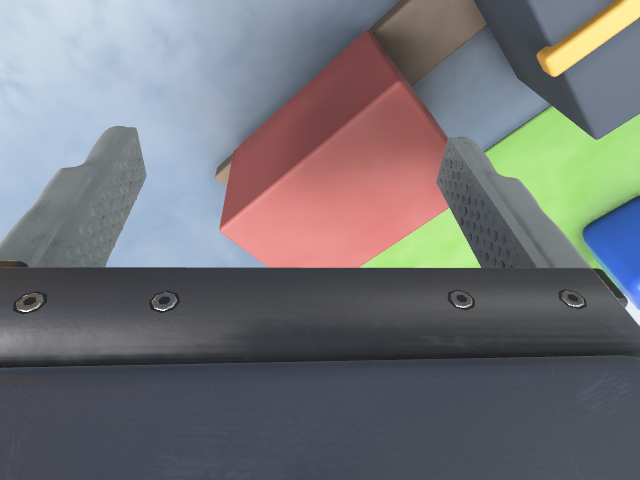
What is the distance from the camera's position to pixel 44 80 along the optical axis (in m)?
0.26

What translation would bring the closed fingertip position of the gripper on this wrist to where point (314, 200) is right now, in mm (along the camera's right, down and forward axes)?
(6, 12, 44)

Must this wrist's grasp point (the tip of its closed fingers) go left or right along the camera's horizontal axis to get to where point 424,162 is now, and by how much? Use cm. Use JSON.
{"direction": "right", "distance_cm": 5.6}

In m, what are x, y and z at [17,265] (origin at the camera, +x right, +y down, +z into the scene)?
(-0.062, 0.005, 0.088)

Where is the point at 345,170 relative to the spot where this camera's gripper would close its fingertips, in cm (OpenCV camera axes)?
(2.0, 0.0, 3.5)

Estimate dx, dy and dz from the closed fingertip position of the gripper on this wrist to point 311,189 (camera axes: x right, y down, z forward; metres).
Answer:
(0.005, 0.008, 0.040)

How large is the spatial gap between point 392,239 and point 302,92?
10.1 cm

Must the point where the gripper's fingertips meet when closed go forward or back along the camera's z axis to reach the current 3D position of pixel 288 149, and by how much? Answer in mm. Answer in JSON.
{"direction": "forward", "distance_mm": 50}

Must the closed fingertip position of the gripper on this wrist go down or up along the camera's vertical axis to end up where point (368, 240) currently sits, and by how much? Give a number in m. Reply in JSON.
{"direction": "down", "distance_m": 0.031}

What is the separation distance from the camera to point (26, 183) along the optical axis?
11.77 inches

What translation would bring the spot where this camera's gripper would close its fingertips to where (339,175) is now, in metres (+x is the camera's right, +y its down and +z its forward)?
(0.018, 0.002, 0.036)

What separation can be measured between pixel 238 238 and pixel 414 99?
0.10m

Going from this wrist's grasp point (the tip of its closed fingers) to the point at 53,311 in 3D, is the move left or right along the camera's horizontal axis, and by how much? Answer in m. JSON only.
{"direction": "left", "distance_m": 0.033}

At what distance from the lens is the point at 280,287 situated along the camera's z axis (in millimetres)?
75

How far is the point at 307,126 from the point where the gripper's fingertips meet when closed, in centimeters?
5.6

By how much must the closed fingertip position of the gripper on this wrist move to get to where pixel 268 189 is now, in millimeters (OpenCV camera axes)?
(-15, 8, 39)

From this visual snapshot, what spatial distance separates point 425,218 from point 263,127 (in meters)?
0.11

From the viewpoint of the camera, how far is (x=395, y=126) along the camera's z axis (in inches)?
7.24

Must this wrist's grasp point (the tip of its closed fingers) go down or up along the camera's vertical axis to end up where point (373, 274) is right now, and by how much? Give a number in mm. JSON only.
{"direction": "down", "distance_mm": 37}

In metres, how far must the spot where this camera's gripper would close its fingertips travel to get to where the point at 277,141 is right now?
0.07
